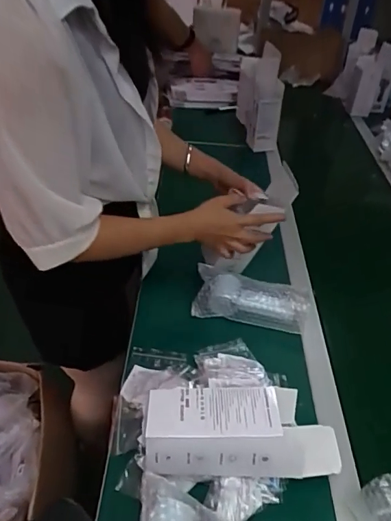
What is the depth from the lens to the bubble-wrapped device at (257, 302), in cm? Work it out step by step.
Edge pixels: (198, 291), (308, 310)
True size parallel to the image plane ≈ 20.1 cm
Apparent size = √((308 - 198)² + (310 - 291)²) = 112 px
Focal length ≈ 430 px
Distance from the camera = focal length · true size / apparent size = 430 · 20.1 / 112 = 77.2 cm
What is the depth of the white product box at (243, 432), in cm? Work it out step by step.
Edge pixels: (144, 429), (335, 434)
True size parallel to the image plane ≈ 24.1 cm
Apparent size = √((335 - 144)² + (434 - 429)²) = 191 px
Distance from the camera = focal length · true size / apparent size = 430 · 24.1 / 191 = 54.3 cm
